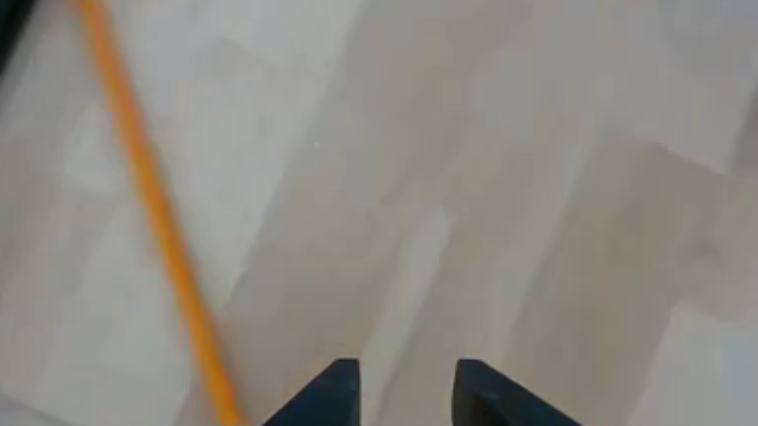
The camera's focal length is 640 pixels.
How far forward must the end effector still travel before its fingertips draw even with the orange pencil @ (161, 217)? Report lengths in cm.
10.6 cm
How far laterally do the gripper fingers have to travel to be aligned with the orange pencil @ (161, 217)? Report lengths in cm.
7.3 cm left
